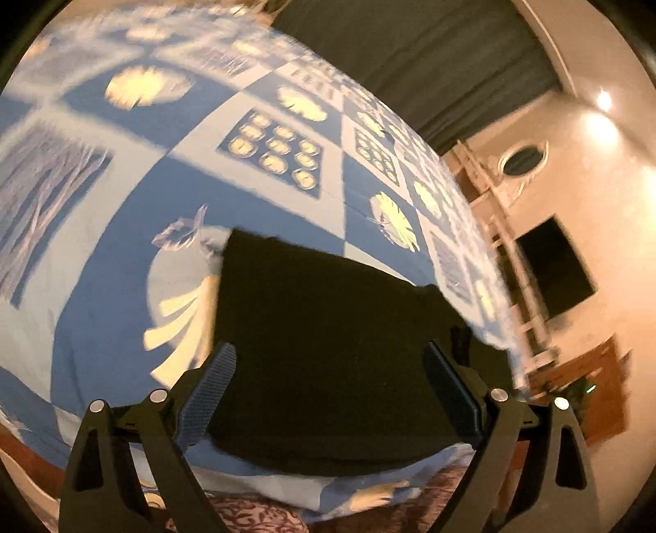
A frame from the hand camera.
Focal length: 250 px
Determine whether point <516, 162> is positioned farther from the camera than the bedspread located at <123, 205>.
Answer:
Yes.
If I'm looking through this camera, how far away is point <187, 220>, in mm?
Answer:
178 mm.
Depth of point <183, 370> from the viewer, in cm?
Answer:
12.8 cm.
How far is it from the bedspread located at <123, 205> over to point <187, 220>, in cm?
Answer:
5.9 cm.
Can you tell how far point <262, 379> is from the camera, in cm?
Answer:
14.8 cm.
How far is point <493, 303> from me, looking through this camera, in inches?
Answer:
26.8 in.
